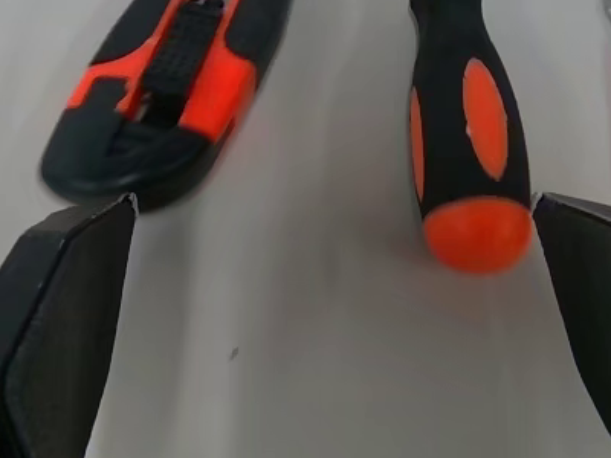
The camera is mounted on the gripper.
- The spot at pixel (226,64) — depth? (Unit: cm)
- around 13.9 cm
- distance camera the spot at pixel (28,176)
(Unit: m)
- around 0.137 m
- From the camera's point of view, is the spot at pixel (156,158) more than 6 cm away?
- yes
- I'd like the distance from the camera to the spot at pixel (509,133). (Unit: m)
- around 0.128 m
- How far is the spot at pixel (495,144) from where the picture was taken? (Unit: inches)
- around 4.9 in
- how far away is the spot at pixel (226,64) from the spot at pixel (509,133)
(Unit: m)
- around 0.066 m
